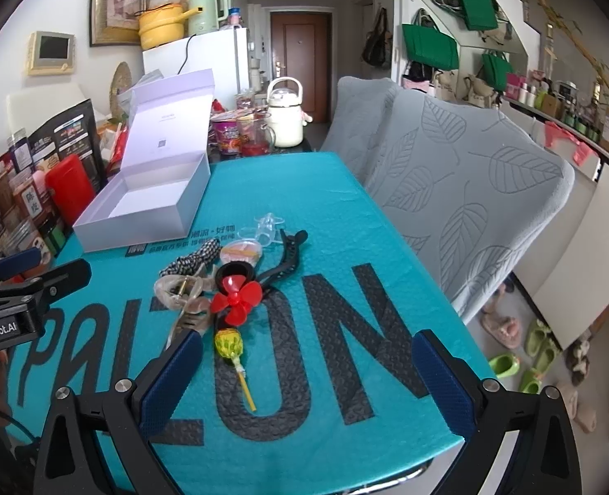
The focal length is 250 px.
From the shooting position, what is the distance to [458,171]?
38.1 centimetres

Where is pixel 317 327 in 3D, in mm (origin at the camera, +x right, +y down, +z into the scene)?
(13, 78, 238)

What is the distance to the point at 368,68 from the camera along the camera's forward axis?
2.139m

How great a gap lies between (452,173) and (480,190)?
0.235ft

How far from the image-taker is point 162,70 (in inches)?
32.57

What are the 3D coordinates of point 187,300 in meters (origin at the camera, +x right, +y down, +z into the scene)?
(-0.102, 0.046, 0.202)

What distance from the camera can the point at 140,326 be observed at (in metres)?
0.231

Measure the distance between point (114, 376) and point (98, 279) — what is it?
17.3 cm

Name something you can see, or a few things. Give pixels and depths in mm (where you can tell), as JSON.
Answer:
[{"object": "black ring", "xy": [233, 269]}, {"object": "yellow lollipop", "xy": [228, 343], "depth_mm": 200}, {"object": "red propeller", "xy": [234, 300], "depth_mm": 232}, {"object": "clear clip", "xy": [267, 226]}]

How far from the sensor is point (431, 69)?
4.555 feet

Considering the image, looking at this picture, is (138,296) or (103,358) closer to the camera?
(103,358)

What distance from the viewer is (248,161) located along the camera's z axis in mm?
549

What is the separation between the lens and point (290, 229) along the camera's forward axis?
0.358 meters

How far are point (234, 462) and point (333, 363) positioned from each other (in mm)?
123

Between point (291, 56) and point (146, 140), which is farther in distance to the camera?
point (291, 56)

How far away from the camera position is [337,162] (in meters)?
0.513

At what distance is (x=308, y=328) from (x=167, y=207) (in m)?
0.250

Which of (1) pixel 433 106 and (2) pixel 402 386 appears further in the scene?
(1) pixel 433 106
